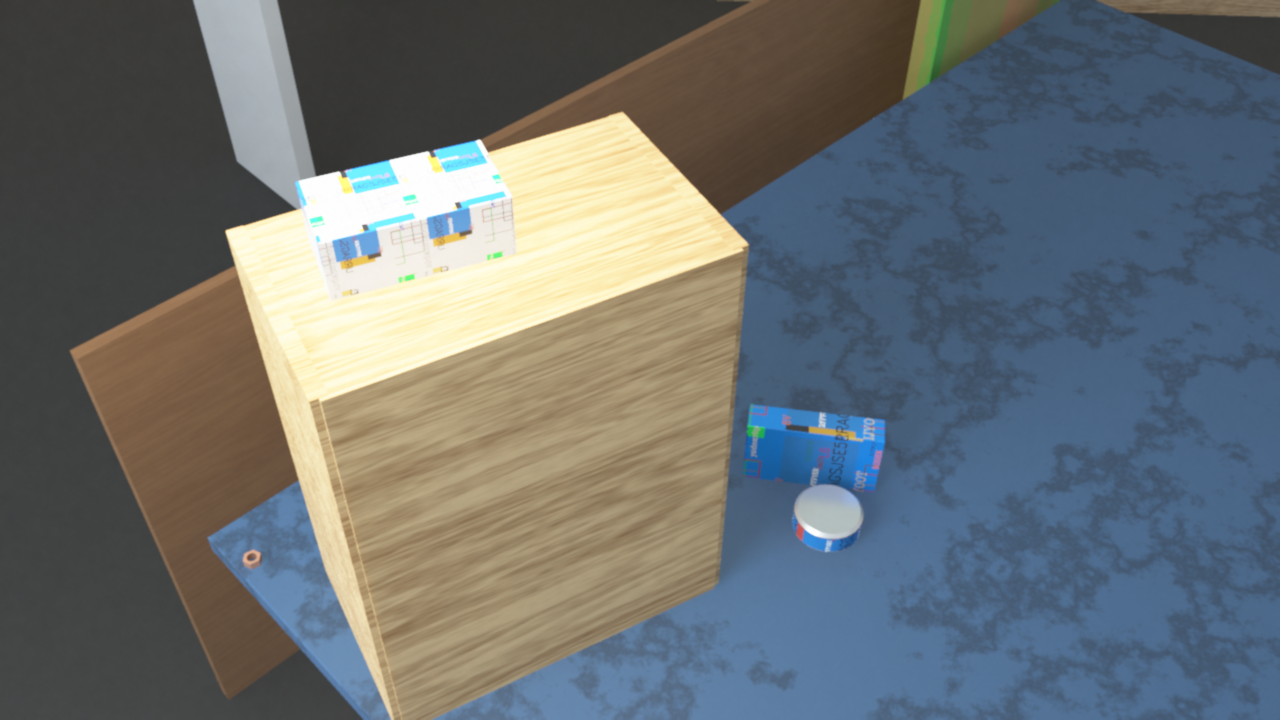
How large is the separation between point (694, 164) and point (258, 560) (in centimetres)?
111.6

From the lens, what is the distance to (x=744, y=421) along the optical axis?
1663 millimetres

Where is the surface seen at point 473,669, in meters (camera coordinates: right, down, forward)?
(-0.180, 0.334, 1.324)

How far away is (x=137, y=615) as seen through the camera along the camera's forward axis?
7.195ft

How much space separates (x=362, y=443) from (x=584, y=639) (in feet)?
1.585

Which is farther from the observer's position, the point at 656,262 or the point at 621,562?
the point at 621,562

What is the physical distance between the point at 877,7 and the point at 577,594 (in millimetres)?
1533

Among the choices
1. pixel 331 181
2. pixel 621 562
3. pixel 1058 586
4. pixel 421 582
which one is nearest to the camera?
pixel 331 181

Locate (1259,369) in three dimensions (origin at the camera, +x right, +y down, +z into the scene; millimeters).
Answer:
(878, 13, 1741)

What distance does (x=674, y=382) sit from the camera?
3.858 feet

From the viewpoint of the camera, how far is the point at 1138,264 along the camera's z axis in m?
1.902

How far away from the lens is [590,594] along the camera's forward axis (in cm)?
134.4

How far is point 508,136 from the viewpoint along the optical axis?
1848 millimetres

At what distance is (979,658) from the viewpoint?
1.406 metres

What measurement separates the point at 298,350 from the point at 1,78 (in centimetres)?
296.6

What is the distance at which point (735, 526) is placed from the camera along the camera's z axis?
60.52 inches

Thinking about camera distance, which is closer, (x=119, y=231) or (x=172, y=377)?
(x=172, y=377)
